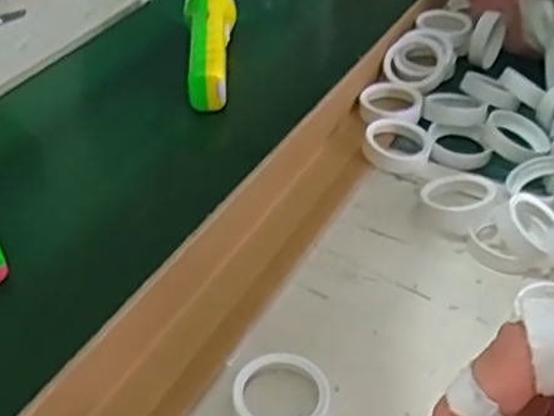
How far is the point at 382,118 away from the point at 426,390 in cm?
25.4

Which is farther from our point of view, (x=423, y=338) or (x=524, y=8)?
(x=524, y=8)

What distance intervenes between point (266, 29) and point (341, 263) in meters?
0.951

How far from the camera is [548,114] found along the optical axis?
1.955 feet

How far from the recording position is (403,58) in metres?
0.664

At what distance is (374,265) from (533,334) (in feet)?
0.974

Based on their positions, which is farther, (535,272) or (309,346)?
(535,272)

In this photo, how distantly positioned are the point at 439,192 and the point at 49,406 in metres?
0.311

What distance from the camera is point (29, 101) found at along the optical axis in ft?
2.197

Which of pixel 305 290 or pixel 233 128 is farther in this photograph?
pixel 233 128

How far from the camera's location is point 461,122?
60.4 cm

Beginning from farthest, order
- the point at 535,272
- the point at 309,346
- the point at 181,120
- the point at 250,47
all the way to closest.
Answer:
1. the point at 250,47
2. the point at 181,120
3. the point at 535,272
4. the point at 309,346

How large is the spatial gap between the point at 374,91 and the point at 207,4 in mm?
204

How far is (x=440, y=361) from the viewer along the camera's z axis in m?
0.432

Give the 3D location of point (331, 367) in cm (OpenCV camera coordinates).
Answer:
(3.1, 9.2, 42.3)

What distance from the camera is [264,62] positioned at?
1.391 metres

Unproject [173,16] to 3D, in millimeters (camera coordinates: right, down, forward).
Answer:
(-117, -217, 829)

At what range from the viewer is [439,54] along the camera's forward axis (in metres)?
0.658

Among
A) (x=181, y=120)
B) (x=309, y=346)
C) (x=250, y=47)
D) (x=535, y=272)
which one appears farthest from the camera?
(x=250, y=47)

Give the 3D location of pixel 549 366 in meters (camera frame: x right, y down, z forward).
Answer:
(0.072, 0.042, 0.193)

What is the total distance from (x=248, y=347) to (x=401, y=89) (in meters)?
0.301

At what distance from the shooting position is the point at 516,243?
0.475 meters

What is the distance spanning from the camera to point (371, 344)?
0.438 meters
